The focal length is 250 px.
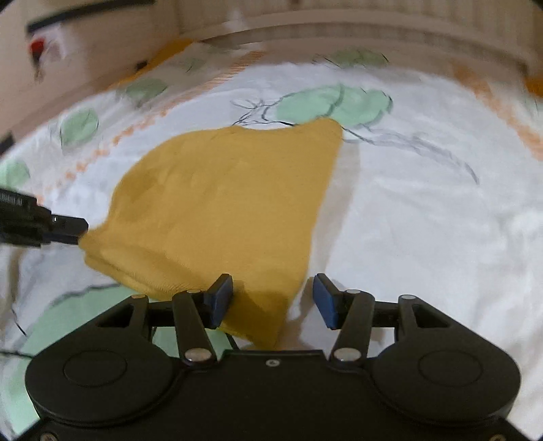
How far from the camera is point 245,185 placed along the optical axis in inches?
8.28

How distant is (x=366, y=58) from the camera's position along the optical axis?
72.8cm

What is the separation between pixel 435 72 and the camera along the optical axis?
0.610m

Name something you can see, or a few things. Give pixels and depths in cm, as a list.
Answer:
- mustard cloth (224, 204): 20.0 cm
- bedsheet (407, 210): 18.8 cm

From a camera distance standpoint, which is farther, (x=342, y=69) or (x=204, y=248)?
(x=342, y=69)

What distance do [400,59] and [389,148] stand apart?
757mm

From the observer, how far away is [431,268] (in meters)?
0.142

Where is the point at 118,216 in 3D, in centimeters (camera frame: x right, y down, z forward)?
(-14.7, -0.6, 20.6)

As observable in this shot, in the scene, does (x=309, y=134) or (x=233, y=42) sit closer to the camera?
(x=309, y=134)

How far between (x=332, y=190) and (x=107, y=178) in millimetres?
319

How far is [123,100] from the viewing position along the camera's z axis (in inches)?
24.49

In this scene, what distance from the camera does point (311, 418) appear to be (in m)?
0.038

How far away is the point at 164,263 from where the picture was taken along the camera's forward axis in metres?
0.154

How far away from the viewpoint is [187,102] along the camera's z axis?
0.577 meters

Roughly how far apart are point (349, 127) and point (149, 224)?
0.281 meters

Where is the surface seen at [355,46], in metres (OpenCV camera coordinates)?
(0.334, -0.730, 0.823)

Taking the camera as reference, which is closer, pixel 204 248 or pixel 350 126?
pixel 204 248

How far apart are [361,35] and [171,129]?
3.094 feet
